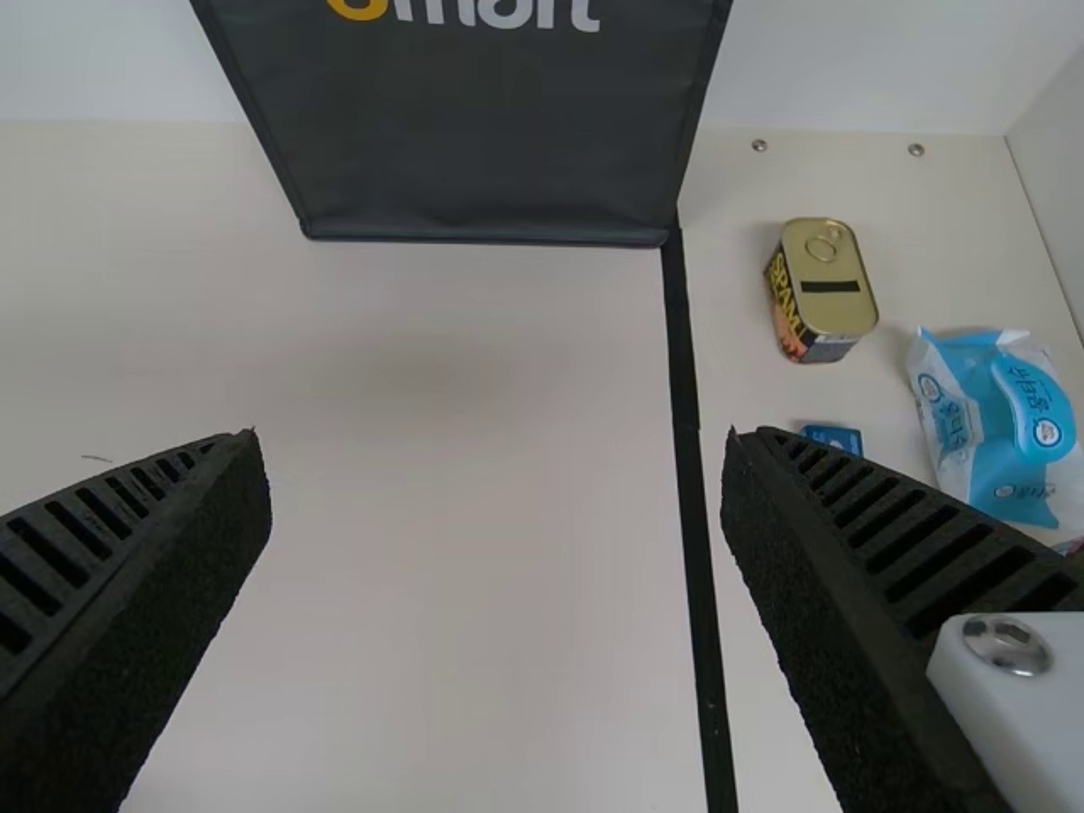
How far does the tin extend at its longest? Around 109 mm.
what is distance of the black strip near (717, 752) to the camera Around 386 mm.
